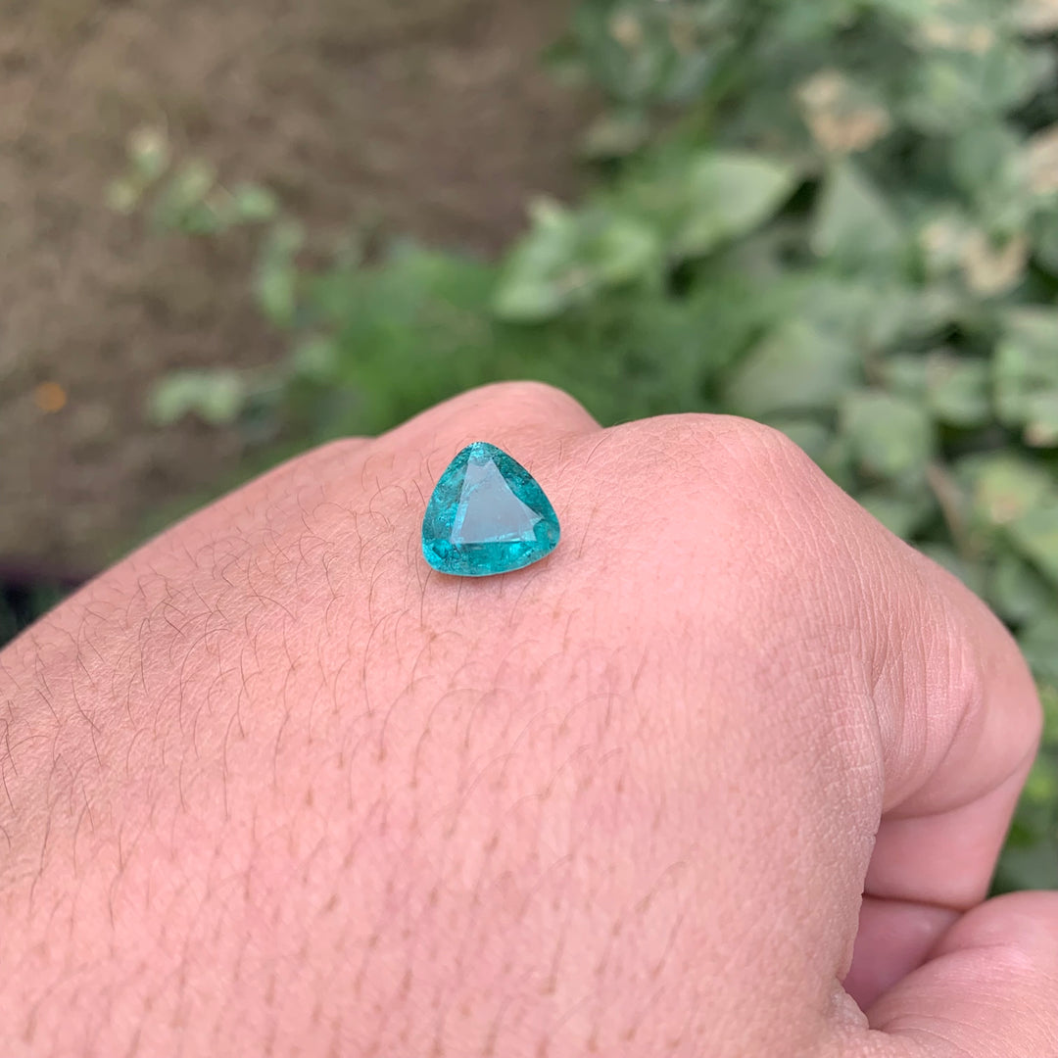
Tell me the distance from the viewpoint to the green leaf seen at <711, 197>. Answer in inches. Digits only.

17.6

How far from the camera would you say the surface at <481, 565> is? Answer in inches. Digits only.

10.0

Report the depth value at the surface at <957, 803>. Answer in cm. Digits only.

28.7

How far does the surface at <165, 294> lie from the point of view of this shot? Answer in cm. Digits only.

60.0

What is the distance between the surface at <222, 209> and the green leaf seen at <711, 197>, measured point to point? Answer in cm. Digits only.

20.8

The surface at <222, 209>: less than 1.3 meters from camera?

Yes.

